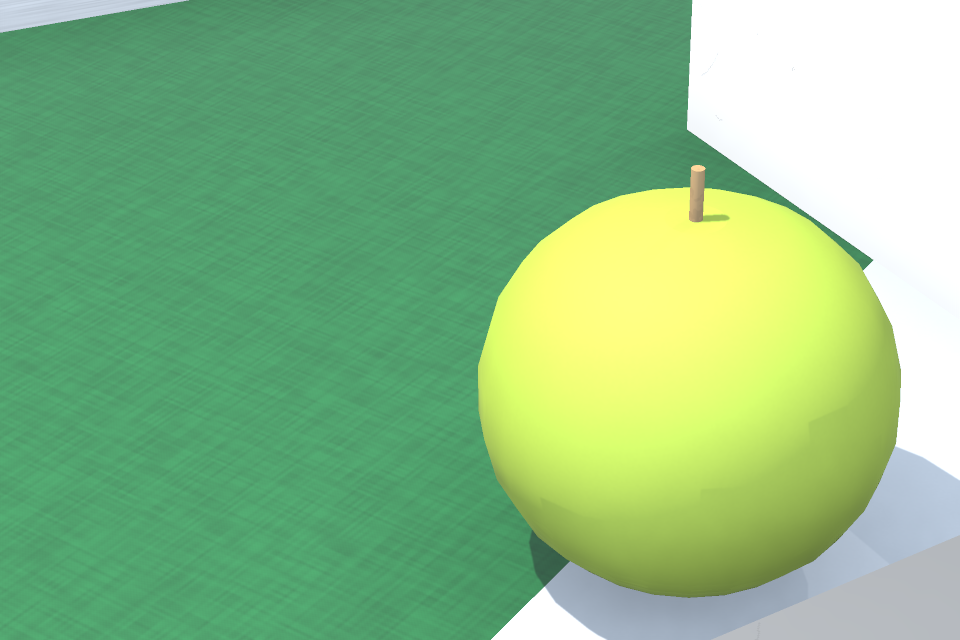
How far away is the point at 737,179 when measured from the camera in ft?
1.976

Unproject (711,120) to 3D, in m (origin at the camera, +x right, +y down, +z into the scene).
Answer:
(0.059, -0.051, 0.614)

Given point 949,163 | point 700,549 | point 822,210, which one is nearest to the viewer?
point 700,549

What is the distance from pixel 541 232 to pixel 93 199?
11.1 cm

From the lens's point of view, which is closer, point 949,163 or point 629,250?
point 629,250

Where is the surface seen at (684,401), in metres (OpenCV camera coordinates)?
(0.035, 0.014, 0.412)

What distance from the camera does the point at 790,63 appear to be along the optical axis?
0.576 m

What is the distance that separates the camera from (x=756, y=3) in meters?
0.582

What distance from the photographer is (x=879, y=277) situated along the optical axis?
0.559 meters

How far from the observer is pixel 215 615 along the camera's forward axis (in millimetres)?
452

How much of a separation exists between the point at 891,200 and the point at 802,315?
142mm

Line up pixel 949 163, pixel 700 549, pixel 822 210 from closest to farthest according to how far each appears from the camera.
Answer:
pixel 700 549 < pixel 949 163 < pixel 822 210

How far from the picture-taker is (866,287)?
1.434 ft

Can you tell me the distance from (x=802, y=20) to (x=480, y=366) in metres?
0.162

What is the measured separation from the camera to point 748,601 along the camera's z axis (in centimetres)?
45.4

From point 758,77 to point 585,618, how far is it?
187 millimetres

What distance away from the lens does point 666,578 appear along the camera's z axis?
0.432 meters

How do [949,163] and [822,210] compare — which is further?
[822,210]

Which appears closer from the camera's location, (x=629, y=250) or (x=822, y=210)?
(x=629, y=250)

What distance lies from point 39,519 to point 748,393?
0.495 feet

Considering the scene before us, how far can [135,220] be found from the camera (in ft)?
1.921

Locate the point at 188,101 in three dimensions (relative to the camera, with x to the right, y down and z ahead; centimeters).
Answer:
(-7.7, -5.8, 64.2)

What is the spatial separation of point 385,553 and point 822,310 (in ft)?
0.335
